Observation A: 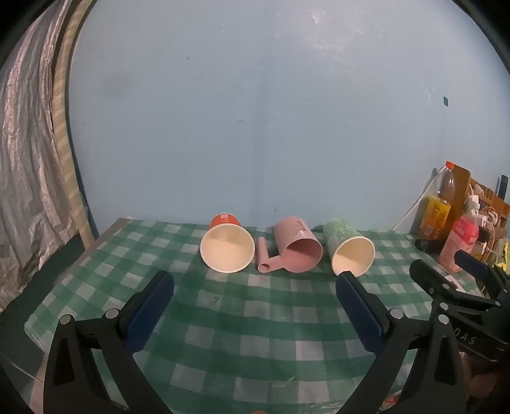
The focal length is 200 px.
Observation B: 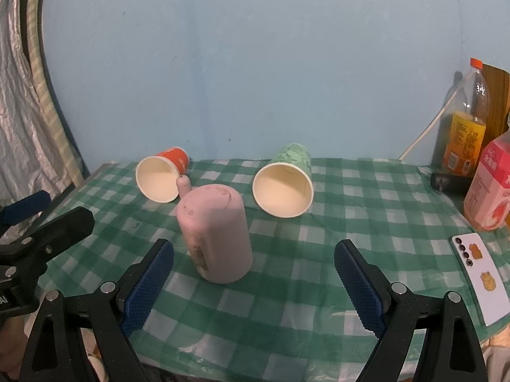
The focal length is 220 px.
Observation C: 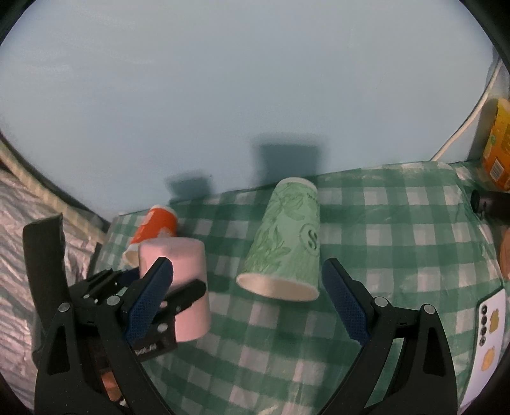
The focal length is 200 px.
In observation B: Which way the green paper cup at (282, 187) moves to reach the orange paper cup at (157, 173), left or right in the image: left.
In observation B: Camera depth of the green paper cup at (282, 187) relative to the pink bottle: farther.
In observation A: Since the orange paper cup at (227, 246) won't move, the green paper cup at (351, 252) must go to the left in the image to meet it.
